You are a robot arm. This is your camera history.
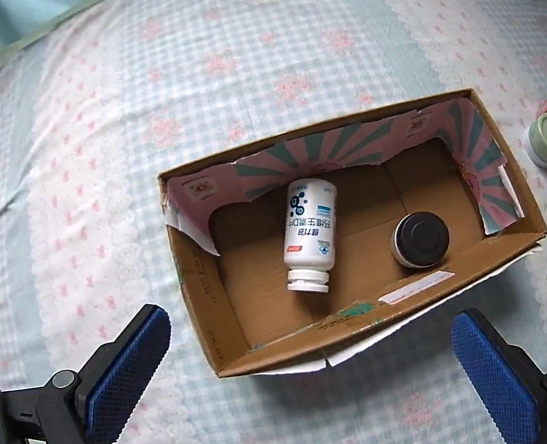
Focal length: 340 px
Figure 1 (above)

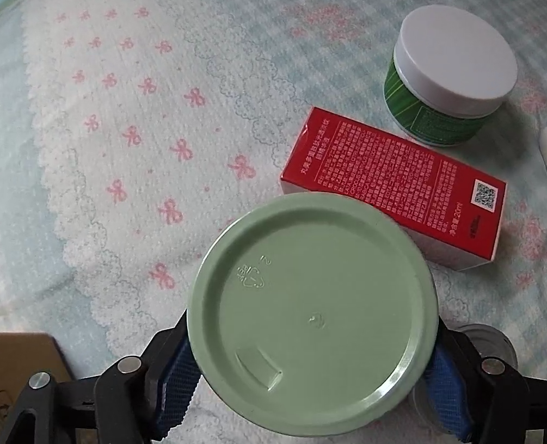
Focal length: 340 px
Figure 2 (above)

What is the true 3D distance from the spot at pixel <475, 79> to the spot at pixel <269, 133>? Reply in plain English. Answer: Around 12cm.
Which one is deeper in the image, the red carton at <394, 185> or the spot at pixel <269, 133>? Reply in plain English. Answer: My answer is the spot at pixel <269, 133>.
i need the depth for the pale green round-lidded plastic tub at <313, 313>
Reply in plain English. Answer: I'd estimate 9cm.
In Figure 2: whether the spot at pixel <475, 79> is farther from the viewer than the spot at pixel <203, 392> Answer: no
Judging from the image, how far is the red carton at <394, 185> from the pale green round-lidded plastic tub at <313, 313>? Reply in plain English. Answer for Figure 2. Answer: approx 8cm
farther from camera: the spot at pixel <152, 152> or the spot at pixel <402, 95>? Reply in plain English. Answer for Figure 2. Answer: The spot at pixel <152, 152> is further.
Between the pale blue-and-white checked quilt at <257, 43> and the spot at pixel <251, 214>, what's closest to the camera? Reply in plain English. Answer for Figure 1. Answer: the spot at pixel <251, 214>
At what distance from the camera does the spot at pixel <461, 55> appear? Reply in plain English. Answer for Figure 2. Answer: It's about 13cm away.
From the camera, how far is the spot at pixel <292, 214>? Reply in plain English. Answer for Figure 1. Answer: The depth is 31cm.
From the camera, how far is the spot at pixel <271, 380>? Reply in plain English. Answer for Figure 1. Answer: It's about 31cm away.
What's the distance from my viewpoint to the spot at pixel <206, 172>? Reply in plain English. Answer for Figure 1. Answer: 29cm, roughly.
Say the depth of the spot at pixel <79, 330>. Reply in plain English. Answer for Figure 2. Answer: Maybe 18cm.
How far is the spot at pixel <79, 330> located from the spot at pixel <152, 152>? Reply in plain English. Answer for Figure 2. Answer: About 12cm apart.
